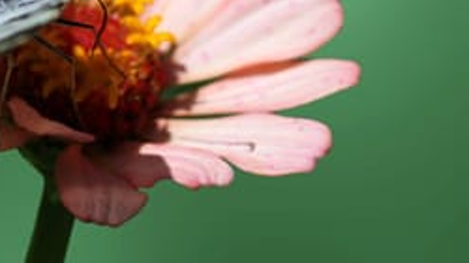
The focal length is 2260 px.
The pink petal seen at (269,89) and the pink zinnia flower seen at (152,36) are 18mm apart.
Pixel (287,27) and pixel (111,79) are 23mm apart.
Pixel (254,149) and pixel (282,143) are 3mm apart.
